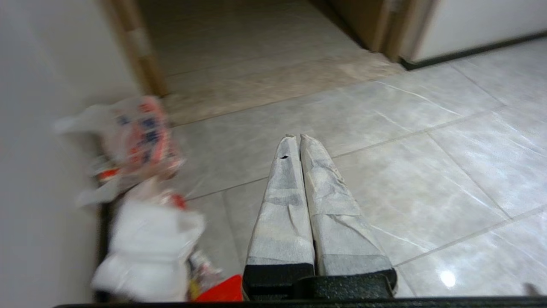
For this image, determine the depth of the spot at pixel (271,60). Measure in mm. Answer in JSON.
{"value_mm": 1415}

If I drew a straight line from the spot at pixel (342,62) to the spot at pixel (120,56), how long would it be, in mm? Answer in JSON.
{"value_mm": 982}

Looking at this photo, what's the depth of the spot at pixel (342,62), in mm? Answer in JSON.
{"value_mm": 1387}

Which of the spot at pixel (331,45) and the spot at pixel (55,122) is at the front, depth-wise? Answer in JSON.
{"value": "spot at pixel (55,122)"}

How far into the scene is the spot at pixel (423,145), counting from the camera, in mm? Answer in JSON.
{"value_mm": 1027}

